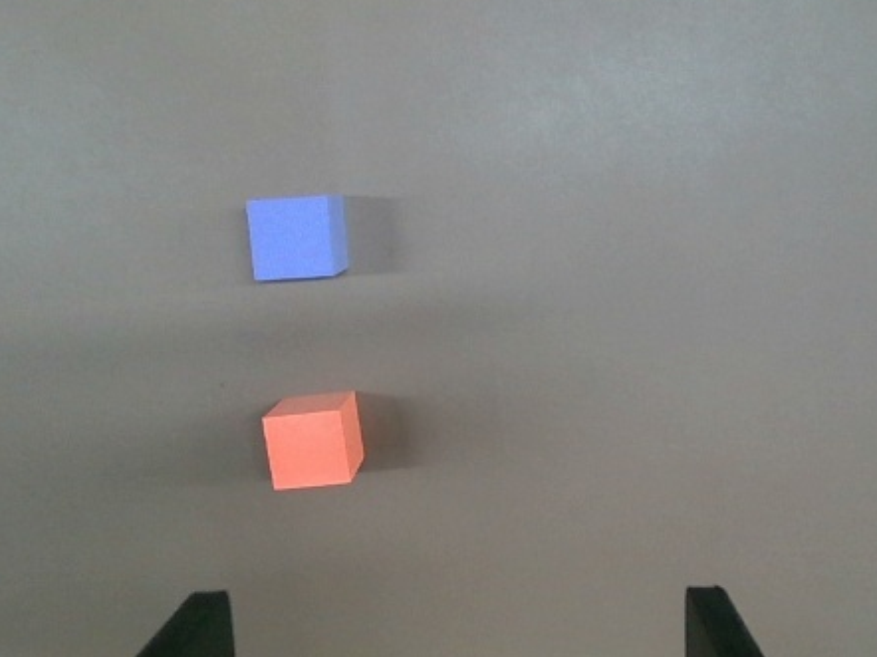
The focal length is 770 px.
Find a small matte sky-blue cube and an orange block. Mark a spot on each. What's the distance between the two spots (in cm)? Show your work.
Small matte sky-blue cube: at (296, 231), depth: about 57.3 cm
Orange block: at (310, 429), depth: about 60.0 cm
Gap across the image: about 15.2 cm
Depth gap = 60.0 - 57.3 = 2.7 cm
Total distance = sqrt(gap across the image^2 + depth gap^2) = sqrt(15.2^2 + 2.7^2) = 15.4 cm
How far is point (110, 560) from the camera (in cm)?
68.3
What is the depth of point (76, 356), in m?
0.650
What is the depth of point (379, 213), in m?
0.631
